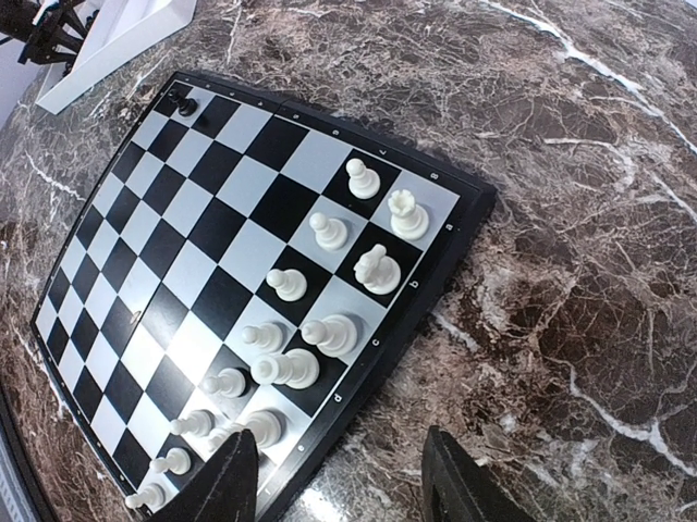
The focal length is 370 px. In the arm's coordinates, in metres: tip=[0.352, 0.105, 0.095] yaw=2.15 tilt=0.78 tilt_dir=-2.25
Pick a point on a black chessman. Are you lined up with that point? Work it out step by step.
Black chessman: pixel (187, 106)
Going straight down, the gripper lands at: (391, 415)
Gap right in the image: about -0.135 m
Gap up in the image: about 0.203 m
Image right, in the arm's axes = (cos(yaw), sin(yaw)) = (cos(2.15), sin(2.15)) = (-0.547, 0.837)
Image up, in the arm's axes = (-sin(yaw), cos(yaw)) = (-0.837, -0.547)
Move = gap right * image right + gap up * image up = -0.135 * (-0.547, 0.837) + 0.203 * (-0.837, -0.547) = (-0.096, -0.224) m
Goal = tip + move = (0.352, 0.105) + (-0.096, -0.224) = (0.256, -0.119) m
Length of the move = sqrt((-0.096)^2 + (-0.224)^2) = 0.244 m
Lined up (within 0.02 m)? 0.244 >= 0.02, so no
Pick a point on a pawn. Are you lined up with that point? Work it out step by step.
Pawn: pixel (330, 228)
Going straight down, the gripper lands at: (391, 415)
Gap right in the image: about -0.023 m
Gap up in the image: about 0.089 m
Image right, in the arm's axes = (cos(yaw), sin(yaw)) = (cos(2.15), sin(2.15)) = (-0.547, 0.837)
Image up, in the arm's axes = (-sin(yaw), cos(yaw)) = (-0.837, -0.547)
Move = gap right * image right + gap up * image up = -0.023 * (-0.547, 0.837) + 0.089 * (-0.837, -0.547) = (-0.062, -0.068) m
Goal = tip + move = (0.352, 0.105) + (-0.062, -0.068) = (0.290, 0.037) m
Length of the move = sqrt((-0.062)^2 + (-0.068)^2) = 0.092 m
Lined up (within 0.02 m)? 0.092 >= 0.02, so no
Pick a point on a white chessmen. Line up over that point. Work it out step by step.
White chessmen: pixel (378, 272)
Going straight down, the gripper lands at: (391, 415)
Gap right in the image: about 0.002 m
Gap up in the image: about 0.063 m
Image right, in the arm's axes = (cos(yaw), sin(yaw)) = (cos(2.15), sin(2.15)) = (-0.547, 0.837)
Image up, in the arm's axes = (-sin(yaw), cos(yaw)) = (-0.837, -0.547)
Move = gap right * image right + gap up * image up = 0.002 * (-0.547, 0.837) + 0.063 * (-0.837, -0.547) = (-0.054, -0.033) m
Goal = tip + move = (0.352, 0.105) + (-0.054, -0.033) = (0.298, 0.072) m
Length of the move = sqrt((-0.054)^2 + (-0.033)^2) = 0.063 m
Lined up to begin with (within 0.02 m)? 0.063 >= 0.02, so no
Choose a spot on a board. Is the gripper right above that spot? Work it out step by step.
Board: pixel (204, 200)
Going straight down, the gripper lands at: (391, 415)
Gap right in the image: about -0.110 m
Gap up in the image: about 0.123 m
Image right, in the arm's axes = (cos(yaw), sin(yaw)) = (cos(2.15), sin(2.15)) = (-0.547, 0.837)
Image up, in the arm's axes = (-sin(yaw), cos(yaw)) = (-0.837, -0.547)
Move = gap right * image right + gap up * image up = -0.110 * (-0.547, 0.837) + 0.123 * (-0.837, -0.547) = (-0.043, -0.159) m
Goal = tip + move = (0.352, 0.105) + (-0.043, -0.159) = (0.309, -0.054) m
Length of the move = sqrt((-0.043)^2 + (-0.159)^2) = 0.165 m
Lined up (within 0.02 m)? 0.165 >= 0.02, so no
